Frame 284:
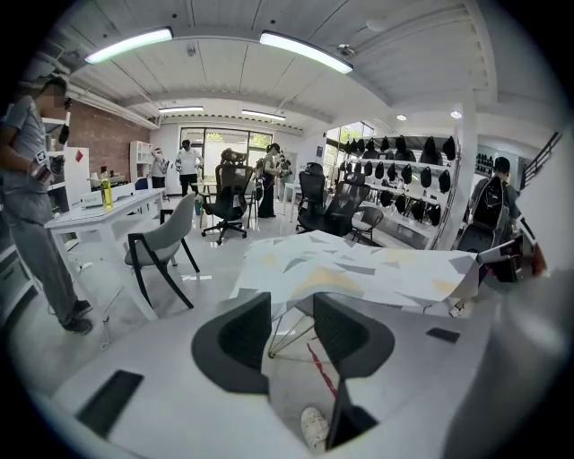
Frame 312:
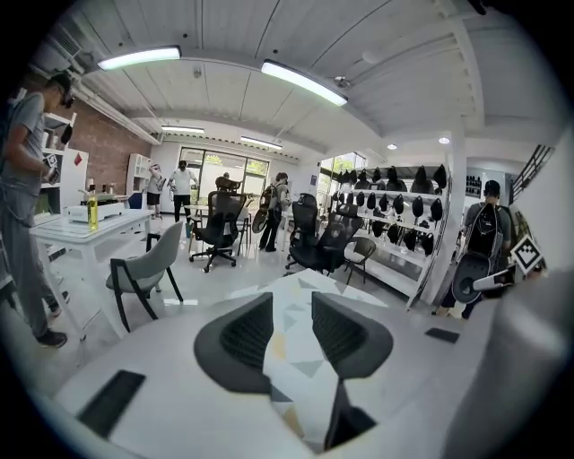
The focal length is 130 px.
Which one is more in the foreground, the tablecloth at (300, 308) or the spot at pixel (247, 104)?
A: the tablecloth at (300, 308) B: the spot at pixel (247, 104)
A

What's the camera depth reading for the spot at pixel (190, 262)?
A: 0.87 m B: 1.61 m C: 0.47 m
B

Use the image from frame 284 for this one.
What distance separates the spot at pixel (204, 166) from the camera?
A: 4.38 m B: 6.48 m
A

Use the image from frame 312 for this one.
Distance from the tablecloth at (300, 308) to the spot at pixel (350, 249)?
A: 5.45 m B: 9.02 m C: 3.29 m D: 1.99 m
D

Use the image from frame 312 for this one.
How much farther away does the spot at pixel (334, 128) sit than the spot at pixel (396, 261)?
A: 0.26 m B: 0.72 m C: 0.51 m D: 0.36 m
C

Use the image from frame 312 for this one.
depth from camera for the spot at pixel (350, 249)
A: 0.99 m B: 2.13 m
B

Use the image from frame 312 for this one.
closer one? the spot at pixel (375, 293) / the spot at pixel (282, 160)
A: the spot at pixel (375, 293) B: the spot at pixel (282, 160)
A

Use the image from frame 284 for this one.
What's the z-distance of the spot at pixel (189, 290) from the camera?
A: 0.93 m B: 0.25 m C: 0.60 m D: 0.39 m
A

